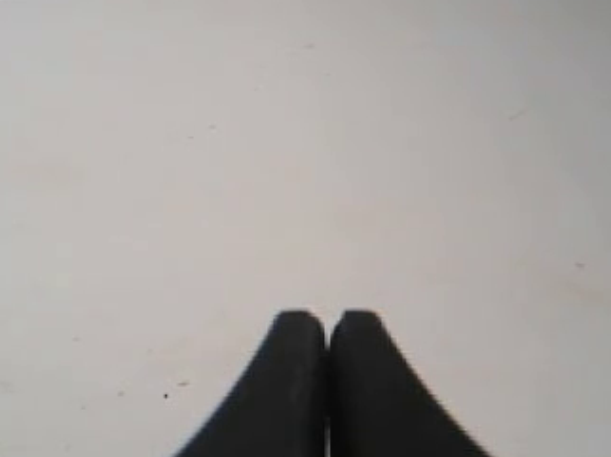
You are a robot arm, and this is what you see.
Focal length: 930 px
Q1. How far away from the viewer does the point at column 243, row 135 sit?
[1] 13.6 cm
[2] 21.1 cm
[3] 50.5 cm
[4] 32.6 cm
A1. [3]

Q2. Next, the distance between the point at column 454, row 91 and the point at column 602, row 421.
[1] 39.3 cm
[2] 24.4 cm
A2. [2]

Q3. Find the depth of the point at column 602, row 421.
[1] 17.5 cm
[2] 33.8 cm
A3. [2]

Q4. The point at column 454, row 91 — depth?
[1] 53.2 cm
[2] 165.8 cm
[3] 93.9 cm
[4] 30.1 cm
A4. [1]

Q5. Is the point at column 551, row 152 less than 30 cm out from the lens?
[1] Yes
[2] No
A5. [2]

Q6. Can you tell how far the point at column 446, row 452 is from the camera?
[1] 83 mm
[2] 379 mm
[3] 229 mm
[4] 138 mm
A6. [1]

